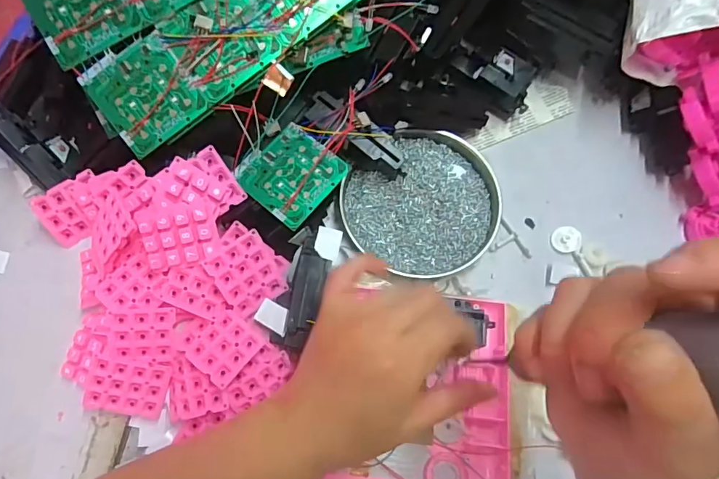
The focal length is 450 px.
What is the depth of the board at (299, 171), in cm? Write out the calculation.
Edge pixels: (319, 142), (261, 206)
True size: about 7.2 cm
Size in pixels = sqrt((319 - 261)^2 + (206 - 142)^2) = 86 px
Distance from the camera = focal length * true size / size in pixels = 450 * 7.2 / 86 = 37.7 cm
